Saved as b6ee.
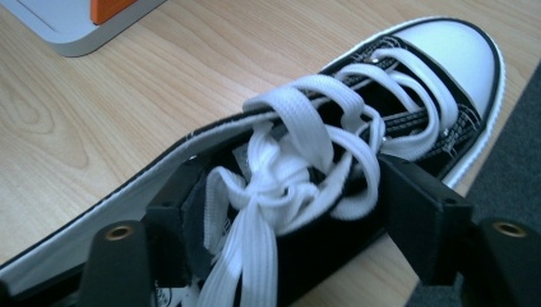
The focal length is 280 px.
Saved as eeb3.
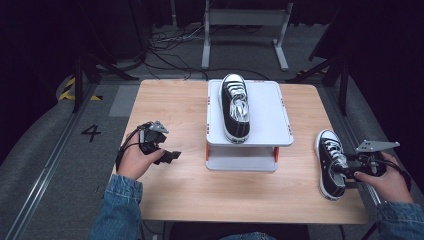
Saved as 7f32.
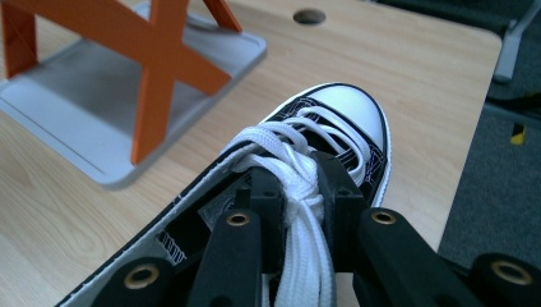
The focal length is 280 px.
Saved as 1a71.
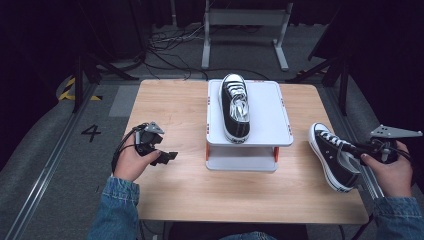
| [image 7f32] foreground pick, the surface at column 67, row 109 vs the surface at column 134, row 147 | the surface at column 134, row 147 |
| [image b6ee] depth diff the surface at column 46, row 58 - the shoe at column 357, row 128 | 10.3 centimetres |
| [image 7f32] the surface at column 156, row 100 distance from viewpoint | 24.0 centimetres |
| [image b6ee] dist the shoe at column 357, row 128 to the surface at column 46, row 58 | 22.4 centimetres |
